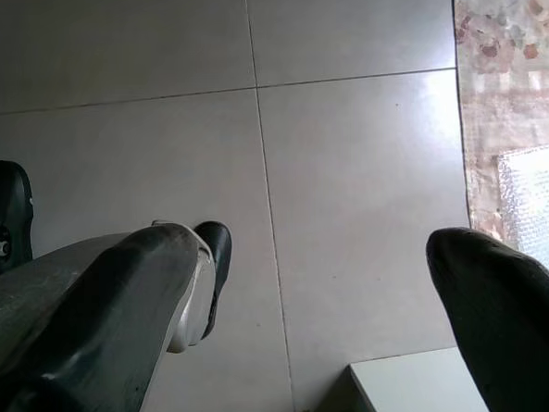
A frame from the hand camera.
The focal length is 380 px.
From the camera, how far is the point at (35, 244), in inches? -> 25.3 inches
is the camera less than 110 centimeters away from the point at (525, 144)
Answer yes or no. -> yes
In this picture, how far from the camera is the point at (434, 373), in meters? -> 0.627 meters
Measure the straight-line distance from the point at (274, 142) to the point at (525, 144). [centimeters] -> 46.2 centimeters
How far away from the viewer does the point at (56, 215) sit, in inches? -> 25.2 inches
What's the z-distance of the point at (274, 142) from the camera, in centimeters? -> 65.2 centimeters
